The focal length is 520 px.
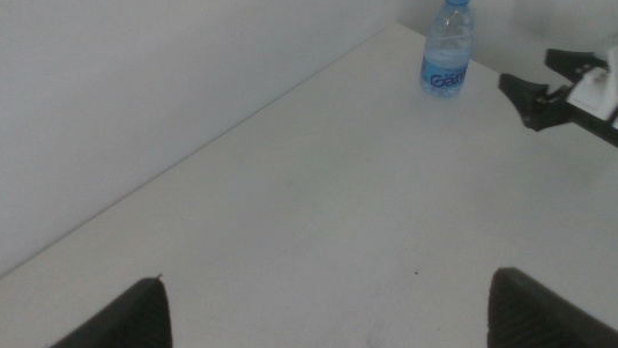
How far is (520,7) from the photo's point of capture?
893 mm

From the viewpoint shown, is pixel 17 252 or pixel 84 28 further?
pixel 17 252

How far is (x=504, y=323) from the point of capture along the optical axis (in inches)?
4.25

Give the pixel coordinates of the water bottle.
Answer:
(447,41)

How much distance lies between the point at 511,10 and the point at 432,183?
1.369 feet

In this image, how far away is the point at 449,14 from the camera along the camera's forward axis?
0.692 meters

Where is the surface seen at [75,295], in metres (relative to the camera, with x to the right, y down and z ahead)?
(-0.272, 0.142, 0.614)

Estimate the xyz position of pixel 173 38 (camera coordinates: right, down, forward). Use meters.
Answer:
(-0.156, -0.156, 0.608)

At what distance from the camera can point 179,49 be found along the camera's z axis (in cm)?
62.2

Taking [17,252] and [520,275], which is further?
[17,252]

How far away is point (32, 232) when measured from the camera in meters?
0.617

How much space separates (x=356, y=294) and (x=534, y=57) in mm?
593

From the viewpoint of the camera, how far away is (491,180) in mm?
681

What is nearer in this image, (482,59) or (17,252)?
(17,252)

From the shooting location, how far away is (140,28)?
0.572 metres

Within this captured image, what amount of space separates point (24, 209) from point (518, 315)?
1.999 feet

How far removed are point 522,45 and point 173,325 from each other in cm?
75.1

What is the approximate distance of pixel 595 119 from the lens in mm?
559
